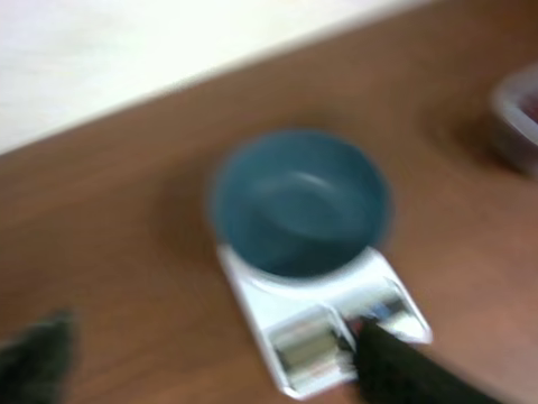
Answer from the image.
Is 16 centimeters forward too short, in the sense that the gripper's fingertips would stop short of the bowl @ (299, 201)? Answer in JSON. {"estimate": true}
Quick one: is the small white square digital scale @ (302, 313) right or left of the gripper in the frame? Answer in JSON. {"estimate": "right"}
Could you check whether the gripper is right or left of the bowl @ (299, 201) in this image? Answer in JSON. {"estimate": "left"}
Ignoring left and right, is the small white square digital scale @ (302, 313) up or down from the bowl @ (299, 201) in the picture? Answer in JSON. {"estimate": "down"}
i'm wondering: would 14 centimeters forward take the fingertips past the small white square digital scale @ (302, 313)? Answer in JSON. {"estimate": false}
